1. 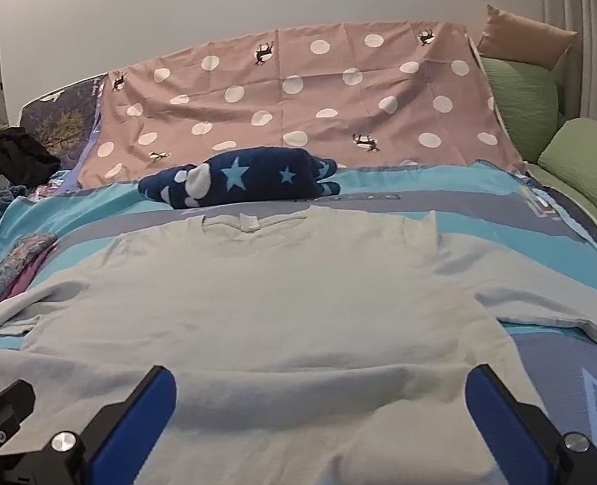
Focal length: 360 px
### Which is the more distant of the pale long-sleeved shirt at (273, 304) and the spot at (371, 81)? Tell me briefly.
Farther: the spot at (371, 81)

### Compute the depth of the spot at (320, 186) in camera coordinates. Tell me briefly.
About 60.2cm.

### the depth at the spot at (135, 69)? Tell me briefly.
120.2cm, roughly.

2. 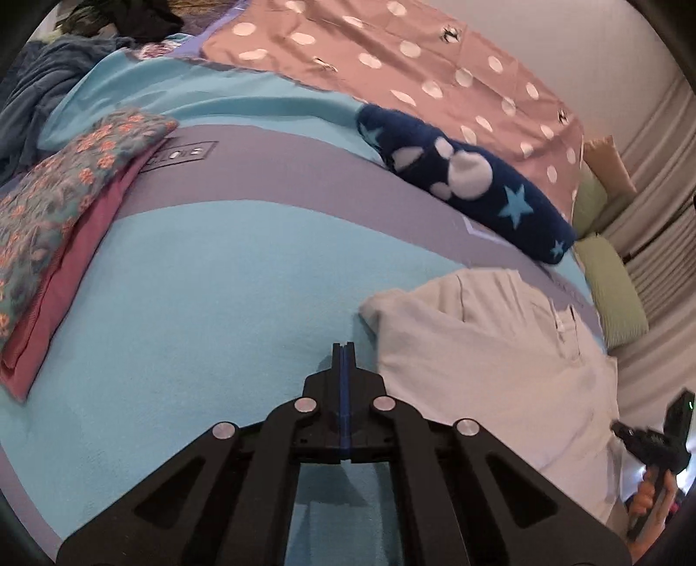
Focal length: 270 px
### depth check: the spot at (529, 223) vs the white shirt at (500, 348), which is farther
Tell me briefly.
The spot at (529, 223) is the more distant one.

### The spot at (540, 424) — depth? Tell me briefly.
Its depth is about 13.2cm.

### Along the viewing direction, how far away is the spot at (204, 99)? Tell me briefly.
28.3cm or so.

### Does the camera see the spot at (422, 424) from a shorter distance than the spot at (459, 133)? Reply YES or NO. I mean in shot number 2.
YES.

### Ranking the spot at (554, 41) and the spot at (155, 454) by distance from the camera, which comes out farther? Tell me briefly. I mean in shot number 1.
Probably the spot at (554, 41).

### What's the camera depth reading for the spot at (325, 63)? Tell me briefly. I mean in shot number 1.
Looks like 112.2cm.

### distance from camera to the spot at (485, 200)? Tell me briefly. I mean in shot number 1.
I'd estimate 56.7cm.

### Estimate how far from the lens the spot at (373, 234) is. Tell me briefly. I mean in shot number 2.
18.2cm, roughly.

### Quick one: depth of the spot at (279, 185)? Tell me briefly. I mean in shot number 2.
About 18.6cm from the camera.

